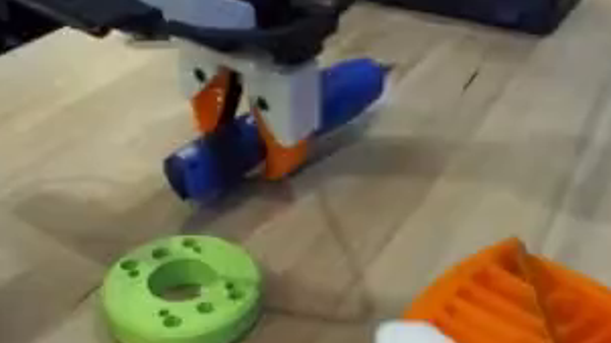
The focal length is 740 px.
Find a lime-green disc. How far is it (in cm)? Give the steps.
Pixel: (181, 287)
Endpoints: (102, 297), (258, 297)
Apparent span = 258 - 102 = 156 px
Physical span ~ 8.5 cm
Distance = focal length * physical span / apparent span = 740 * 8.5 / 156 = 40.3 cm
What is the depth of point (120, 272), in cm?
41.8
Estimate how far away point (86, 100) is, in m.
0.642
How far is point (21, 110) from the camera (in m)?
0.623
